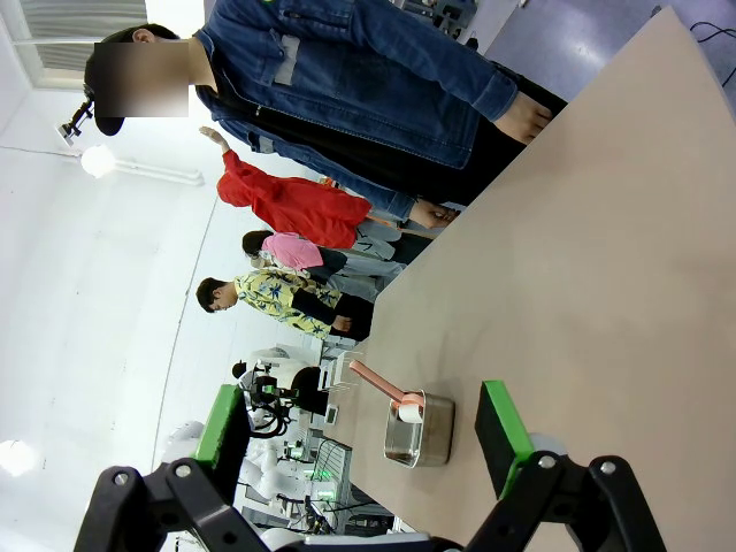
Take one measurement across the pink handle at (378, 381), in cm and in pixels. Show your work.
True span ≈ 10.8 cm
Edge pixels: (351, 362), (401, 398)
Span in pixels = √((401 - 351)² + (398 - 362)²) = 62 px
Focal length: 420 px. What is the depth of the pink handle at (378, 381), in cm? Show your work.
Distance from the camera = focal length × true span / span in pixels = 420 × 10.8 / 62 = 73.2 cm
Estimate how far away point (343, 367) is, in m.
2.351
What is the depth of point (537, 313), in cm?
48.1
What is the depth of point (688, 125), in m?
0.280
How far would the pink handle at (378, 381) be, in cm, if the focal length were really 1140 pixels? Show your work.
Distance from the camera = focal length × true span / span in pixels = 1140 × 10.8 / 62 = 198.6 cm
